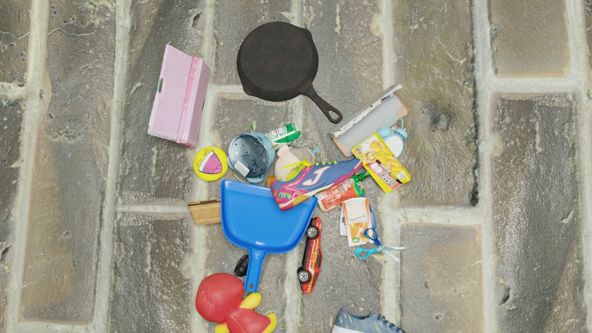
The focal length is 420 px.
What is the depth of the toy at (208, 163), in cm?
113.3
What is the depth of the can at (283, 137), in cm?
112.4
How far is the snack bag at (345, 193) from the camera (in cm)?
110.0
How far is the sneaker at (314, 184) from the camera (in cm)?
102.4
